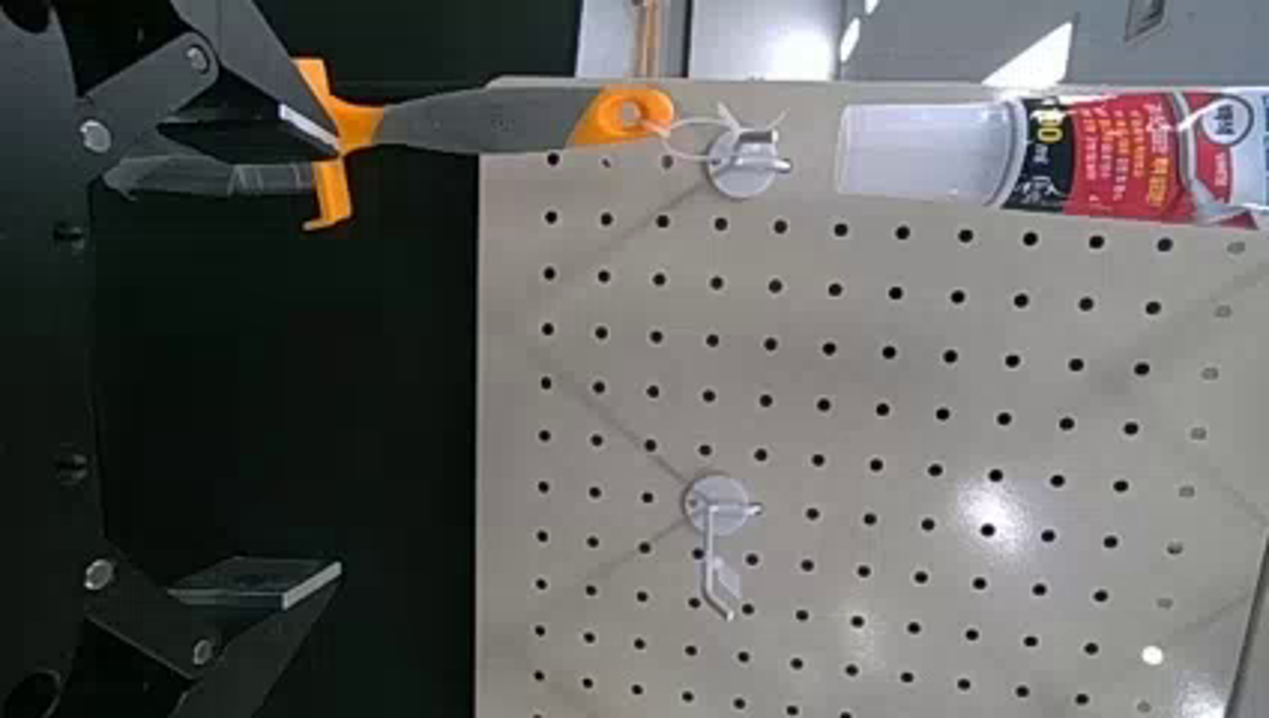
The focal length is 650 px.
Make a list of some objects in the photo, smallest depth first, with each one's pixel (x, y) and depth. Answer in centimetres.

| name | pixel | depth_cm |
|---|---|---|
| beige pegboard | [803, 447] | 33.1 |
| white pegboard hook | [716, 507] | 33.7 |

